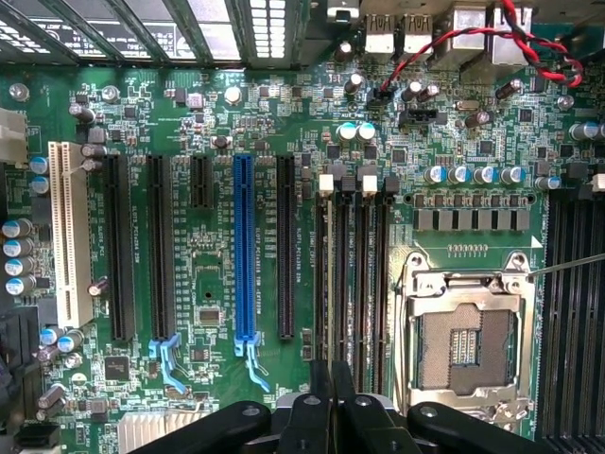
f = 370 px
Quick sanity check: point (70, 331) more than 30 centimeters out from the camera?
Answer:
no
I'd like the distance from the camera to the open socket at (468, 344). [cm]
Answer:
20.0 centimeters
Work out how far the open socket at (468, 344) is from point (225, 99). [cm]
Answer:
18.1 centimeters
